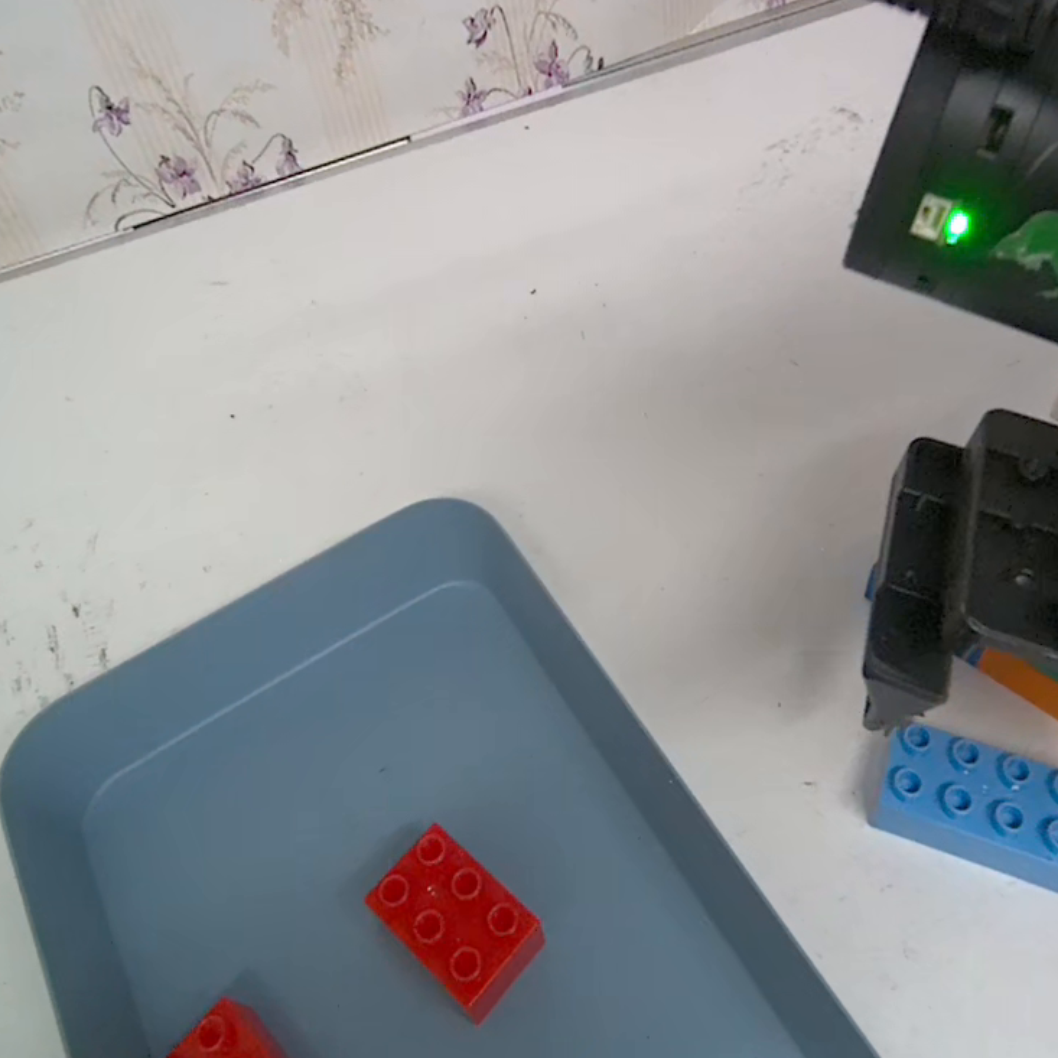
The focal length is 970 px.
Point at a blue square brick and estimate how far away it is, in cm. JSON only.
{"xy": [970, 800], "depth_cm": 31.3}
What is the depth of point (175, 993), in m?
0.317
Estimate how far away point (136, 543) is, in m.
0.423
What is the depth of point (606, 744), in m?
0.348
